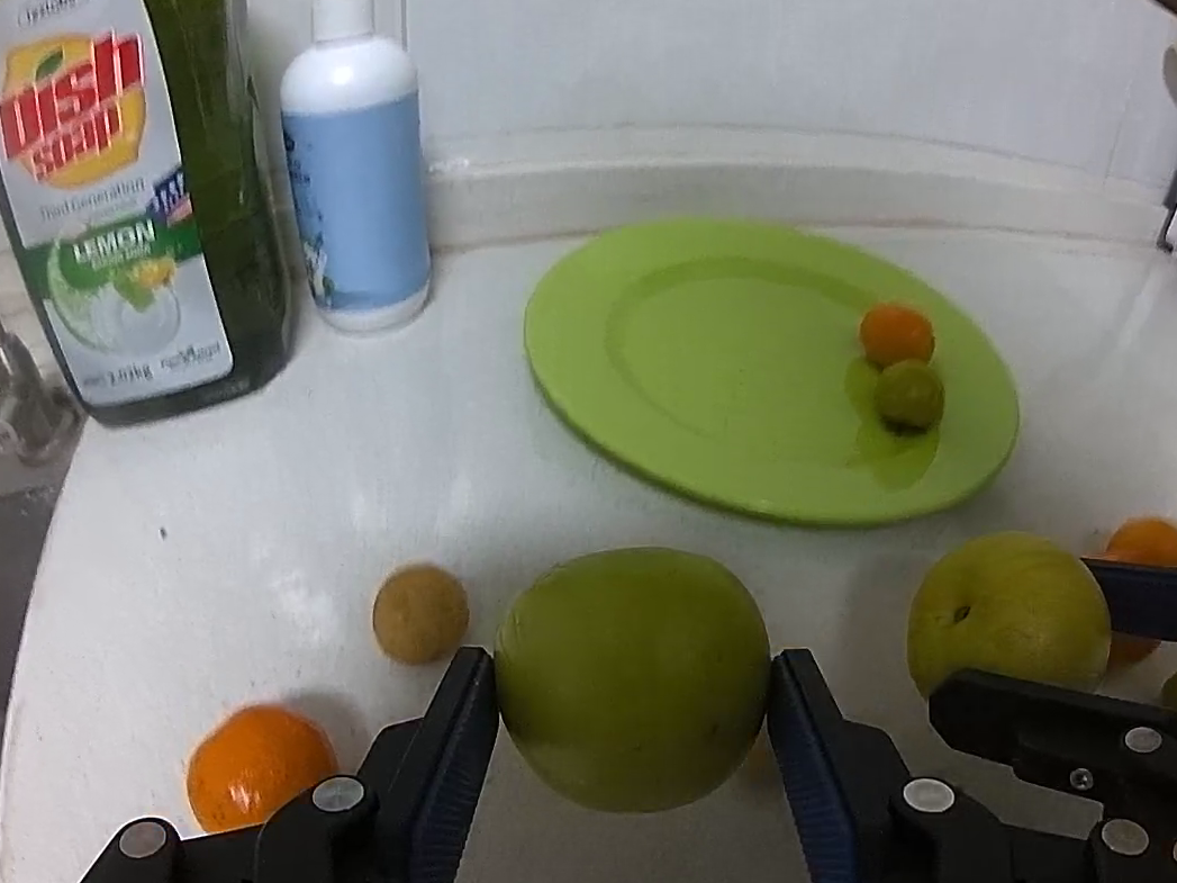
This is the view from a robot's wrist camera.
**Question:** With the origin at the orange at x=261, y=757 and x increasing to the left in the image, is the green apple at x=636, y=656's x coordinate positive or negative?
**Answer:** Negative

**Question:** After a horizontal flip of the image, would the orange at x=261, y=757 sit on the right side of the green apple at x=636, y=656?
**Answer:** Yes

